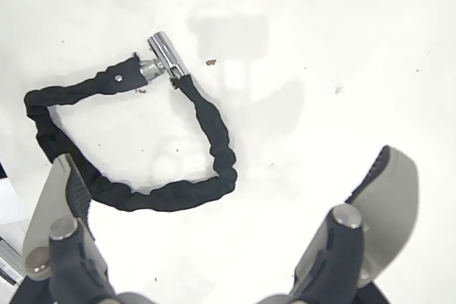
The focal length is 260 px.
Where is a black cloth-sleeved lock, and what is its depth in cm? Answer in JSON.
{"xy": [133, 73], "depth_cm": 26.8}
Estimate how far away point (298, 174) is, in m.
0.305
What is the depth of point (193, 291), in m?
0.375
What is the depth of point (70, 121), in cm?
30.3
